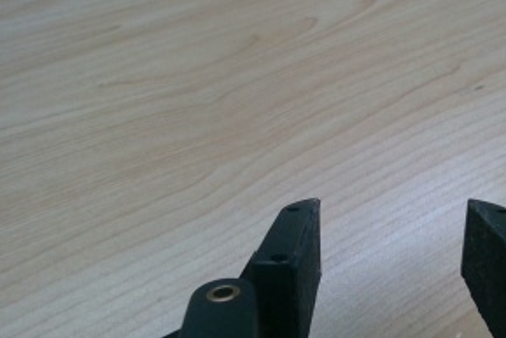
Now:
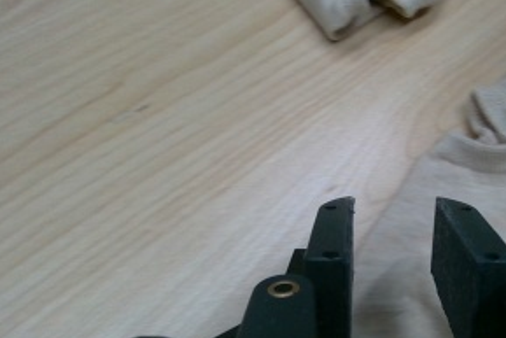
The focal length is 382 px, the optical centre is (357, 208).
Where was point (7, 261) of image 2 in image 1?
[406, 173]
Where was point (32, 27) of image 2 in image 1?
[386, 18]
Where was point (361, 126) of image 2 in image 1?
out of view
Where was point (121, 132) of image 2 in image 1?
[467, 102]
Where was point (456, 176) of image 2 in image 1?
out of view
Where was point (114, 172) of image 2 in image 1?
[467, 129]
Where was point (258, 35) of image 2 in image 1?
out of view
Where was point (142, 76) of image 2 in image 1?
[473, 64]
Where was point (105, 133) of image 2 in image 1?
[455, 101]
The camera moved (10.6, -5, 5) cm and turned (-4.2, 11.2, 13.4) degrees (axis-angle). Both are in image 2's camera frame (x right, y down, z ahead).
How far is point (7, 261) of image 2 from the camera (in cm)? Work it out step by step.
In image 1: (406, 173)
Lens distortion: small
With the camera's turn undone = (406, 173) rotated by (4.2, -11.2, -13.4) degrees = (319, 143)
Parallax in x = 319 - 7 = 312 px
Pixels from centre = 319 - 357 = -38 px
Depth = (focal length * move right - pixels from centre * move ahead) / parallax = (382 * 10.6 - (-38) * 5) / 312 = (4049.2 - (-190)) / 312 = 4239.2 / 312 = 13.6 cm
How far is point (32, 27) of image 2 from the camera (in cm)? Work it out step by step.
In image 1: (386, 18)
Lens distortion: small
With the camera's turn undone = (386, 18) rotated by (4.2, -11.2, -13.4) degrees = (260, -14)
Parallax in x = 260 - 32 = 228 px
Pixels from centre = 260 - 357 = -97 px
Depth = (focal length * move right - pixels from centre * move ahead) / parallax = (382 * 10.6 - (-97) * 5) / 228 = (4049.2 - (-485)) / 228 = 4534.2 / 228 = 19.9 cm
